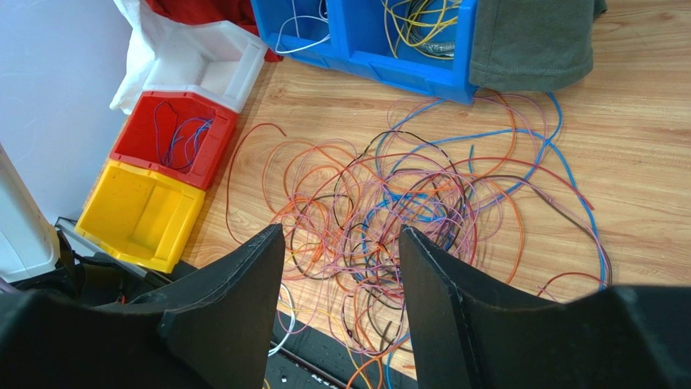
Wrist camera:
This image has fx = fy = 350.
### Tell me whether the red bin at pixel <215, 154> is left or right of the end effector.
Left

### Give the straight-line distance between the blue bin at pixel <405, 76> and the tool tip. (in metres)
0.260 metres

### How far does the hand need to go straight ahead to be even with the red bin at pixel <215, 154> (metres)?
0.273 metres

